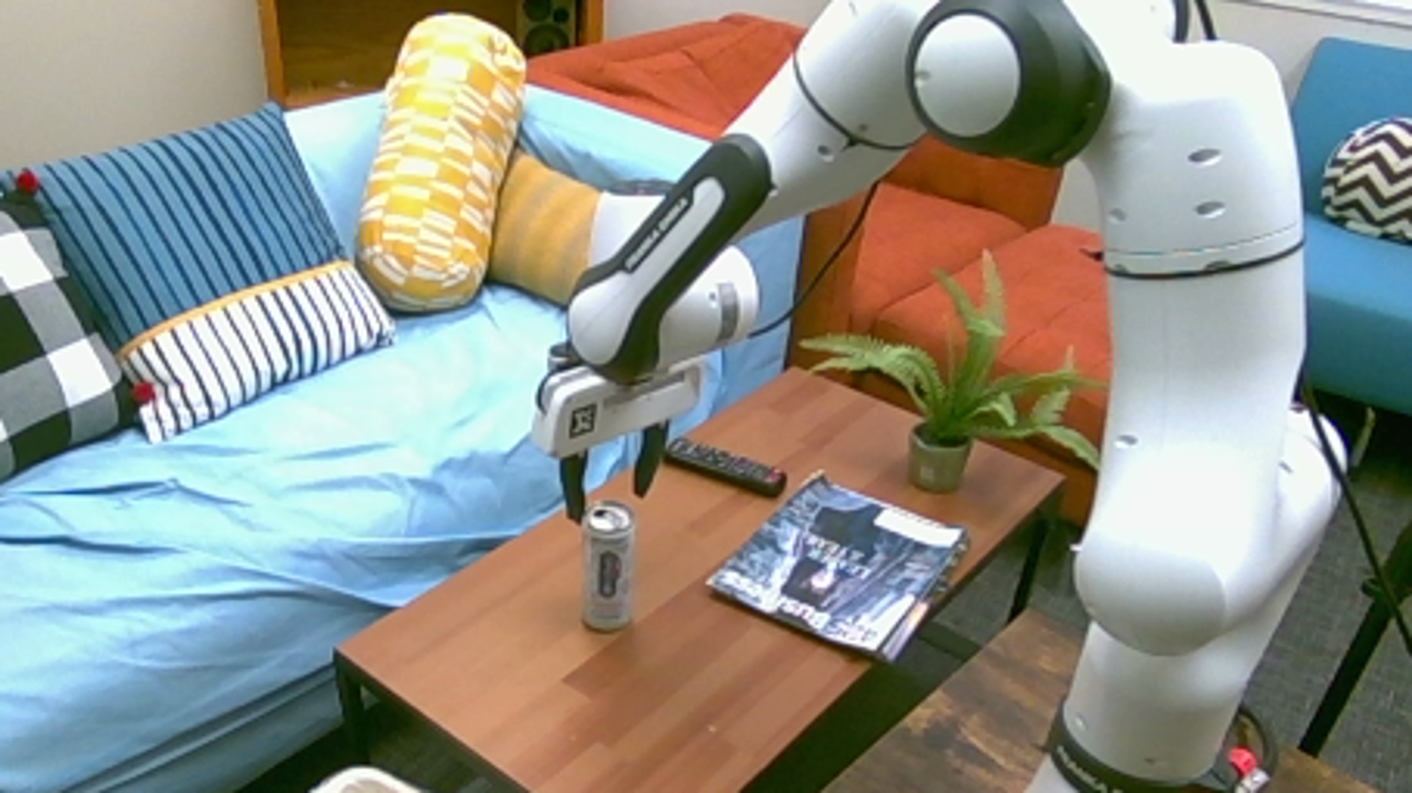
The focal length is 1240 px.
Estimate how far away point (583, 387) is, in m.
1.158
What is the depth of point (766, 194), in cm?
88.8
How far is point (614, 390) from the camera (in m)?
1.188
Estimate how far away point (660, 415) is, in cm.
125.1
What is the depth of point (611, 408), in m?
1.198
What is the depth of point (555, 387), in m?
1.153
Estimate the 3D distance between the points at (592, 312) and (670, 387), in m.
0.247
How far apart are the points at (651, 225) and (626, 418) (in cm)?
29.7
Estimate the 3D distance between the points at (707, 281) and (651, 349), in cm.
8.5
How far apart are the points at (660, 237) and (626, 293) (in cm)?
5.8
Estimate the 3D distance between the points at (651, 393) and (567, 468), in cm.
11.1
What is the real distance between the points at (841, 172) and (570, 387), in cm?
35.8
